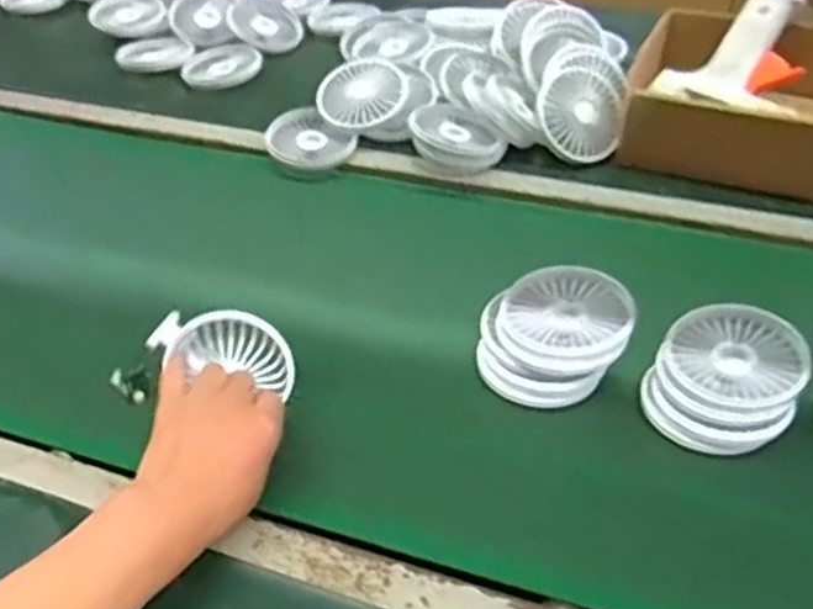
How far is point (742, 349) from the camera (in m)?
0.570
